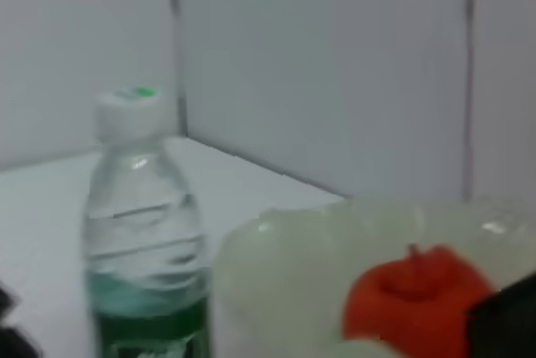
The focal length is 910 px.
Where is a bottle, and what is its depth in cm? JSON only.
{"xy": [146, 251], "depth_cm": 41.4}
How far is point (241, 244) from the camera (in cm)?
56.4
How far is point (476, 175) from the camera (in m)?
0.65
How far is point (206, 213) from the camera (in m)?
0.78
